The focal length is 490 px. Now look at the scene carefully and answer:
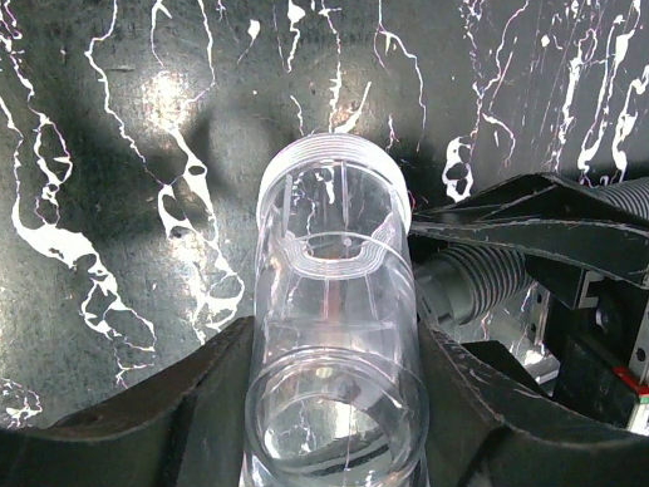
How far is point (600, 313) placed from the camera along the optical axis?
0.235 m

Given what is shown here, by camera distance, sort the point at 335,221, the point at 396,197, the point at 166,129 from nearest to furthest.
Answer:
the point at 335,221 → the point at 396,197 → the point at 166,129

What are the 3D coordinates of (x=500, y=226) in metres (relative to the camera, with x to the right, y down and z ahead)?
(0.082, -0.008, 0.227)

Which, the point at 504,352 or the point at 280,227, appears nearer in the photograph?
the point at 280,227

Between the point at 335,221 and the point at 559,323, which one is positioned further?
the point at 559,323

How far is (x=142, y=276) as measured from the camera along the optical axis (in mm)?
226

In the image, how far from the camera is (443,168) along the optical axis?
293 millimetres

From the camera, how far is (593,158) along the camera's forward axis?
1.185ft

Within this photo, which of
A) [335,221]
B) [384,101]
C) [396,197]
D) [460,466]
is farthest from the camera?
[384,101]

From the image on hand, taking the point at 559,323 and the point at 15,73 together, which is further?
the point at 559,323

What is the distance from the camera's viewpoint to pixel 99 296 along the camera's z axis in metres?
0.219

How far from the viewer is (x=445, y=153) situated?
0.289 m

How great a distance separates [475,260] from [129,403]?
9.16 inches

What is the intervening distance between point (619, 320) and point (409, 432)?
162 millimetres

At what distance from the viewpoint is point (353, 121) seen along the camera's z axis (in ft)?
0.829

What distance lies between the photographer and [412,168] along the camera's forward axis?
0.282m

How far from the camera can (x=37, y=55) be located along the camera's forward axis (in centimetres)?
18.2

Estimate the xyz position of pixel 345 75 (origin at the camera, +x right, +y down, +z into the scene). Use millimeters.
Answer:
(11, -82, 243)

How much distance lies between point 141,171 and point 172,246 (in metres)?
0.037

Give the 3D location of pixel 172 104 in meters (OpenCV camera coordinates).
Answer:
(-0.063, -0.058, 0.209)

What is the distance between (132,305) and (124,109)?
0.087 metres

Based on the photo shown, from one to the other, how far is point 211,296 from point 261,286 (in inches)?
4.44

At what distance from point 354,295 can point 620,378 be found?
15.9 centimetres
